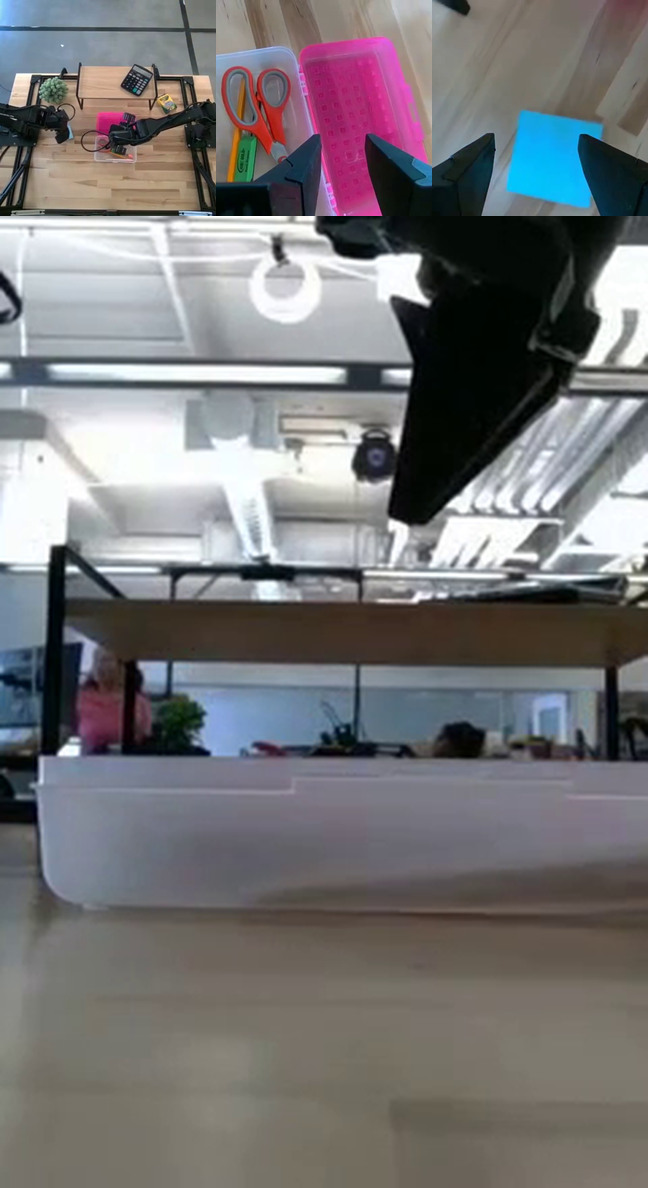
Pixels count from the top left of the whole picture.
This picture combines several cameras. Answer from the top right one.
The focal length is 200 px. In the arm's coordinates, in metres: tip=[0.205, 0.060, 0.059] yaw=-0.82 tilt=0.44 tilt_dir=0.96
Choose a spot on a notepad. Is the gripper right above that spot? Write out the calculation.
Notepad: at (554, 156)
Spot straight below the gripper: (541, 137)
Error right in the image ≈ 0.012 m
Error up in the image ≈ -0.017 m
Image right, in the arm's axes = (cos(yaw), sin(yaw)) = (cos(-0.82), sin(-0.82)) = (0.682, -0.731)
Image up, in the arm's axes = (-sin(yaw), cos(yaw)) = (0.731, 0.682)
Move = error right · image right + error up · image up = 0.012 · (0.682, -0.731) + (-0.017) · (0.731, 0.682) = (-0.004, -0.020) m
New position = tip + move = (0.205, 0.060) + (-0.004, -0.020) = (0.201, 0.040) m
Distance to move = √((-0.004)² + (-0.020)²) = 0.02040 m
Lined up (within 0.02 m)? 0.02040 ≥ 0.02, so no
